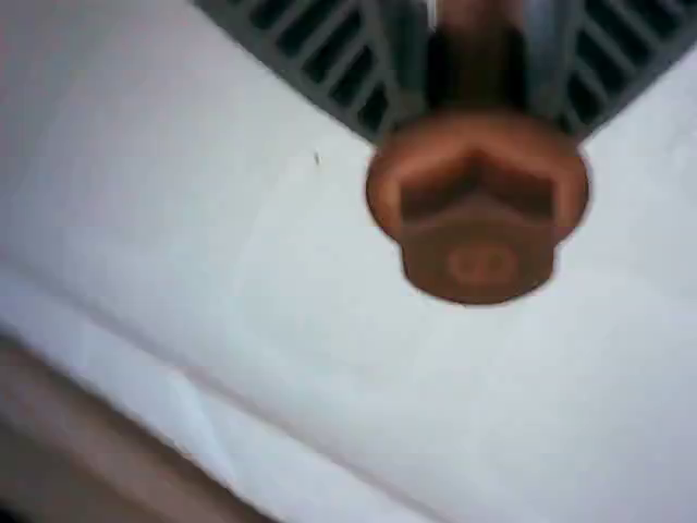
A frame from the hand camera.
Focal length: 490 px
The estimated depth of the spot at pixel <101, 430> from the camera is 23.5 cm.
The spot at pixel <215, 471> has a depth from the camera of 24.9 cm.
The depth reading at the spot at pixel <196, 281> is 23.4 cm.
